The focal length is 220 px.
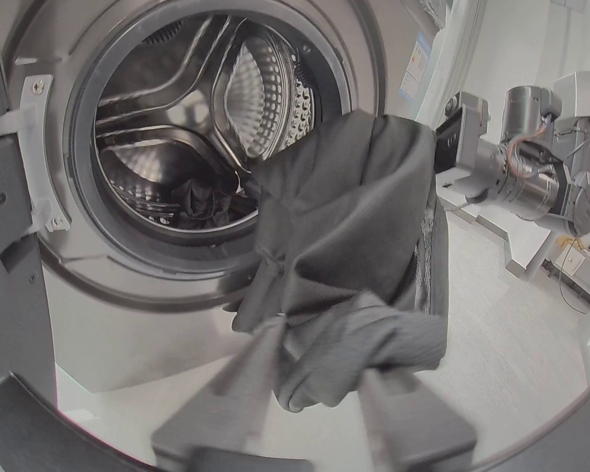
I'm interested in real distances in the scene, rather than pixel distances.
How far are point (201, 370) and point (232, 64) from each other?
0.656 metres

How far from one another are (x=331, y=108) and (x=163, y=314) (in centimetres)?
35.8

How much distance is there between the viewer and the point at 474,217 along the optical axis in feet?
6.034

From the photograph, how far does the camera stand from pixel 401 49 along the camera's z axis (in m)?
0.215

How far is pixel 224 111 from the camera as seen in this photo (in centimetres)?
40.9

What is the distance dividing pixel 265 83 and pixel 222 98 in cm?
11.9

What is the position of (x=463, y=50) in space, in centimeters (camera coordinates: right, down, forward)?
(144.3, -154.9, 110.7)

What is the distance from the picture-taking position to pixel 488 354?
59.9cm

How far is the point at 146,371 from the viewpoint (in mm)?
333

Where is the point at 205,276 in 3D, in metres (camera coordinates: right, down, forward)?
(-0.118, 0.056, 0.279)

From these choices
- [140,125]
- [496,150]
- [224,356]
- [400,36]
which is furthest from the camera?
[224,356]

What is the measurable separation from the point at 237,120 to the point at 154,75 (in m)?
0.205

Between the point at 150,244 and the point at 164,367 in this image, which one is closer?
the point at 150,244

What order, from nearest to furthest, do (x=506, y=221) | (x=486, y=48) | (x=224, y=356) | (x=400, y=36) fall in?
(x=400, y=36)
(x=224, y=356)
(x=486, y=48)
(x=506, y=221)

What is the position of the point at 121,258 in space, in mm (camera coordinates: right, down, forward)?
(-181, 29, 196)

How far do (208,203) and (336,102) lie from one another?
286 millimetres

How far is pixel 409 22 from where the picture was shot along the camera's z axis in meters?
0.187

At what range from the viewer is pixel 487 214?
1896mm

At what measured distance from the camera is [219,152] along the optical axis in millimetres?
470

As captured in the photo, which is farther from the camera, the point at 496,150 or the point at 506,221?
the point at 506,221

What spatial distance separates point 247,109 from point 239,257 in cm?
36.0

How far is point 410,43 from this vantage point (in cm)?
21.4
